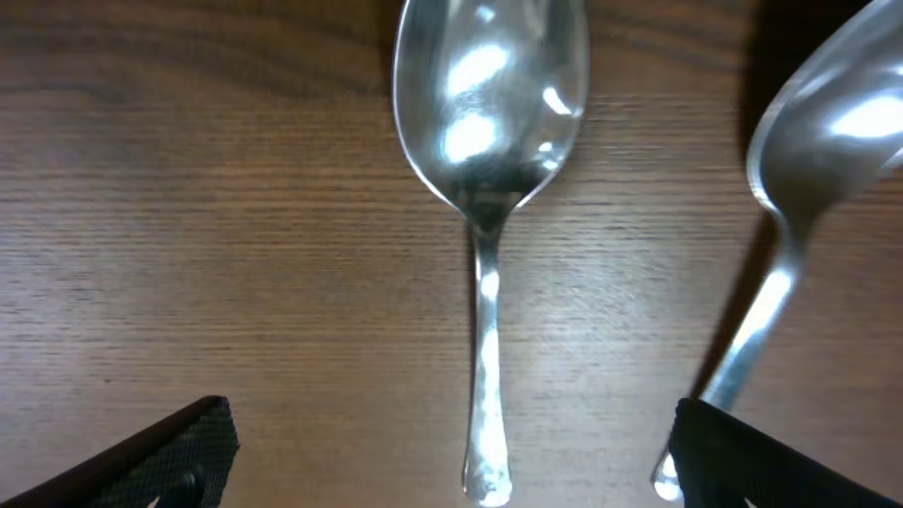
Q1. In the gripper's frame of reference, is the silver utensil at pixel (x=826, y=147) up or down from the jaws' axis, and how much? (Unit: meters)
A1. 0.049 up

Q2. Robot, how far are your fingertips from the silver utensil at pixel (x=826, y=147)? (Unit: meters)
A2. 0.108

